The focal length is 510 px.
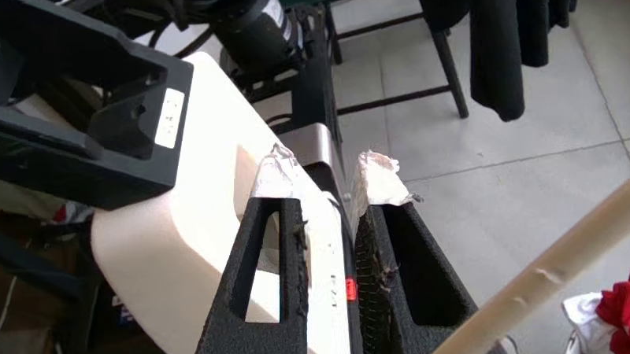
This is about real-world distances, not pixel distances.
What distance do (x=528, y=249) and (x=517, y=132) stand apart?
384 mm

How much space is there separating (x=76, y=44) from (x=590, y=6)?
1.806m

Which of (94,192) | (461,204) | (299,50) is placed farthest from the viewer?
(461,204)

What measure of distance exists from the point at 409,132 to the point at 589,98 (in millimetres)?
522

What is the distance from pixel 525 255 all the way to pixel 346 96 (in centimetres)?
87.3

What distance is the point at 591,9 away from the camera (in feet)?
5.543

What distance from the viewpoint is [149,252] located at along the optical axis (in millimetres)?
268

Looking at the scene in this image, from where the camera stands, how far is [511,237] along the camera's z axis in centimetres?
136.4

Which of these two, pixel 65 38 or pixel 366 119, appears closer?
pixel 65 38

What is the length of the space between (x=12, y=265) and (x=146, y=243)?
1393 millimetres

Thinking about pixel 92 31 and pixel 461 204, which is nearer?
pixel 92 31

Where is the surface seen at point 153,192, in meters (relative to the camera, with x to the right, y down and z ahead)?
(-0.084, 0.008, 0.261)

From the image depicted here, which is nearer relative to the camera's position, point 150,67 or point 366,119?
point 150,67

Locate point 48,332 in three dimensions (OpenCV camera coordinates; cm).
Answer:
(-91.0, 53.1, 166.7)

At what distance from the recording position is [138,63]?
0.948 feet

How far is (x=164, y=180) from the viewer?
259 mm

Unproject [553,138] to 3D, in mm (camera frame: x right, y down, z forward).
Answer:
(672, -110, 1484)

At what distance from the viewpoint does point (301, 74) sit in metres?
0.634

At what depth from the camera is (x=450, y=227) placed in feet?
4.758

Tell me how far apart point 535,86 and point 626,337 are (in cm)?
98.7

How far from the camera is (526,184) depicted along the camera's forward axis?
143.8cm

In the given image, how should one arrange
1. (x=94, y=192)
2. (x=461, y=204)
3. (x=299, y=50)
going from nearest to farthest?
(x=94, y=192), (x=299, y=50), (x=461, y=204)

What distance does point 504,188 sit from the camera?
1.454 metres
